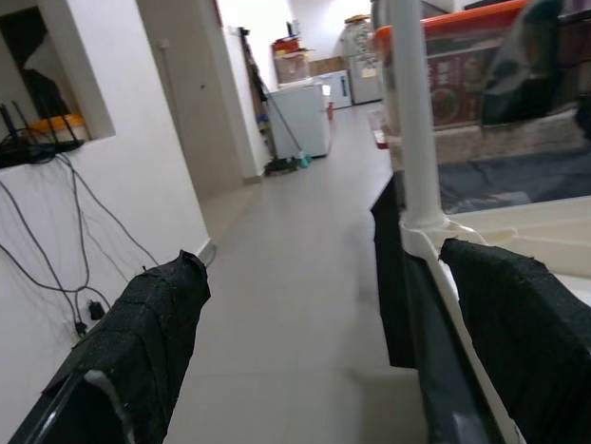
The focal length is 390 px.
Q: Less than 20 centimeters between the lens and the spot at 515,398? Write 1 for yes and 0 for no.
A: 1
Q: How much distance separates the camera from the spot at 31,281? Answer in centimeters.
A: Around 110.3 centimeters.
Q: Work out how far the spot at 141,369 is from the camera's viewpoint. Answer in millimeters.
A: Around 68 millimeters.
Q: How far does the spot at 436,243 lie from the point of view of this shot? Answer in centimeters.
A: Around 42.4 centimeters.
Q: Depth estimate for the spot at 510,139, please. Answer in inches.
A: Around 39.1 inches.
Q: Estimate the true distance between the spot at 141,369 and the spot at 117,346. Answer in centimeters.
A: Around 0.7 centimeters.
